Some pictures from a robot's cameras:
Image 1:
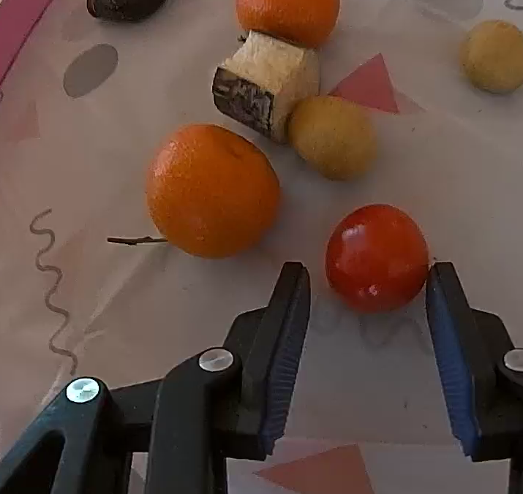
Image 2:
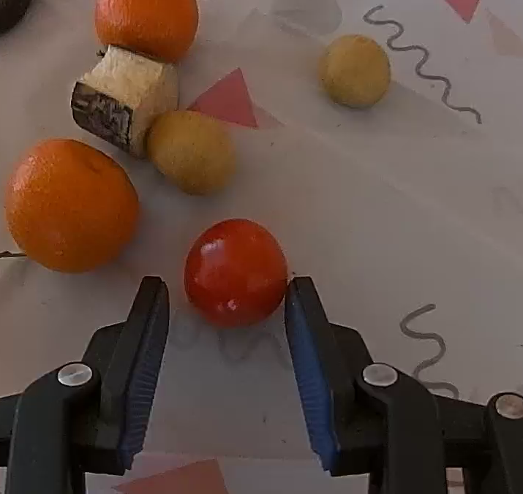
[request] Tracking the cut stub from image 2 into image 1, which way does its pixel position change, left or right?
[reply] right
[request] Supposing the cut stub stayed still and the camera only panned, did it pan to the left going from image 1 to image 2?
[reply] no
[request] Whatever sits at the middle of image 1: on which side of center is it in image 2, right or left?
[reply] left
